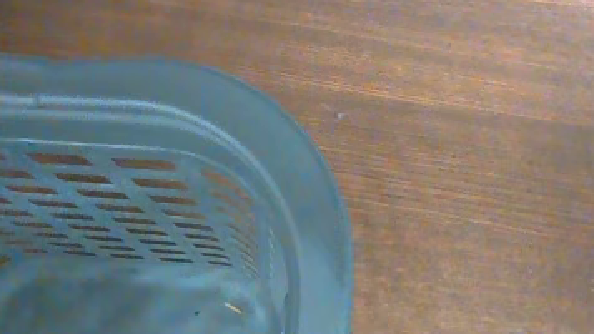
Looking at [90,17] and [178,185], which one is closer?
[178,185]

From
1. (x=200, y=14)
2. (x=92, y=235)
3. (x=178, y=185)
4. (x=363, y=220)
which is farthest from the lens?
(x=200, y=14)

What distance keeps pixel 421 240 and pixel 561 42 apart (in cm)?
23.2

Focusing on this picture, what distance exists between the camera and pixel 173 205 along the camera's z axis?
0.882 ft

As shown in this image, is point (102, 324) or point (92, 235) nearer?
point (92, 235)

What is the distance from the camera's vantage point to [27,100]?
0.627 ft

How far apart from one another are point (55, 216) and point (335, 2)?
0.322 meters

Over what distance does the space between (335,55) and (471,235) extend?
0.203 metres

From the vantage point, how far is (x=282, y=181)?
6.80 inches

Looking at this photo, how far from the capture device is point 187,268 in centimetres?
42.2

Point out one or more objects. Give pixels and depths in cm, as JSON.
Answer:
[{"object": "grey basket", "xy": [300, 240], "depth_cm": 16.6}]

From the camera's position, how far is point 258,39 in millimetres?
512

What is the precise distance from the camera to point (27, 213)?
0.328 metres

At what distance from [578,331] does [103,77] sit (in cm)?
39.8

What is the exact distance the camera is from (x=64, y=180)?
0.256 meters

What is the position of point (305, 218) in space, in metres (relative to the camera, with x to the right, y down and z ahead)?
(0.003, 0.016, 0.168)

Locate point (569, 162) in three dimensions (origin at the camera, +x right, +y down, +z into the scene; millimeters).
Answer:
(237, -5, 455)

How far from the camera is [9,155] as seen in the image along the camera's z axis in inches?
9.07
